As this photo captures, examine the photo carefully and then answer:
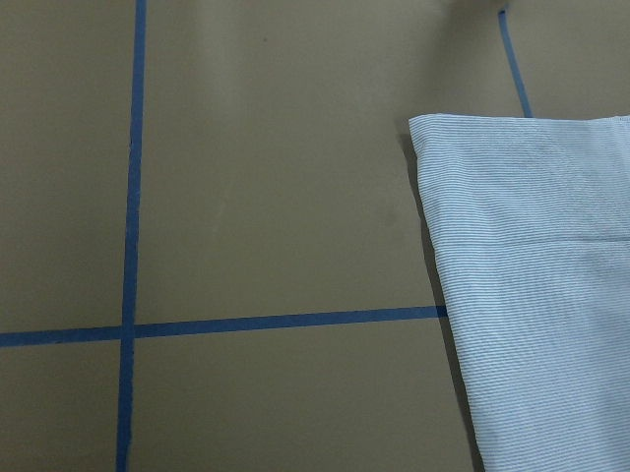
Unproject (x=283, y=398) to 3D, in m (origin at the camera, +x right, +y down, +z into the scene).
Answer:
(-0.024, 0.121, 0.346)

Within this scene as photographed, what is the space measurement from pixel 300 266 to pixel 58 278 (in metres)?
0.19

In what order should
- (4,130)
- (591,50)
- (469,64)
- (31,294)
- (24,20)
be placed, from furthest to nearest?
(591,50), (469,64), (24,20), (4,130), (31,294)

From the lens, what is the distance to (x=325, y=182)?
1.357 feet

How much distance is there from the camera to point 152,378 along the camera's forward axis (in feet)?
1.10

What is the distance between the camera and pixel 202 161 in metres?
0.40

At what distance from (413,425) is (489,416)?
61mm

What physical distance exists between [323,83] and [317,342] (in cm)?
25.2

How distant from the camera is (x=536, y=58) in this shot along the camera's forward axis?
1.683 feet

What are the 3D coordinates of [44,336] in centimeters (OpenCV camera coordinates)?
(-19.7, 7.1, 33.2)

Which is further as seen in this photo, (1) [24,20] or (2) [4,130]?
(1) [24,20]

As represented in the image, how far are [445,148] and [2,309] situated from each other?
39.4cm

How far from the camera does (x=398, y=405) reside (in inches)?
14.11

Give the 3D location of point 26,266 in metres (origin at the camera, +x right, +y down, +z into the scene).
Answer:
(-0.219, 0.021, 0.345)

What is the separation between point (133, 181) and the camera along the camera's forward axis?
383 mm

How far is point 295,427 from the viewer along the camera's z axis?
1.117 ft

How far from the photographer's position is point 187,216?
38.1 centimetres

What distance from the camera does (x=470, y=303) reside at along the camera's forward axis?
1.281 ft

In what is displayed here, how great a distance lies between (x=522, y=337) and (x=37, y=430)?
37.7cm

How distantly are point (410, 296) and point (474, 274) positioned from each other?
62 millimetres

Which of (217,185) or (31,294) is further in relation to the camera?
(217,185)

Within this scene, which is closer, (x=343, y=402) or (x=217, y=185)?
(x=343, y=402)

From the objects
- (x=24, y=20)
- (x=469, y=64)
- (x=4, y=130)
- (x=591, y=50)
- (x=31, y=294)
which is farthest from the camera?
(x=591, y=50)
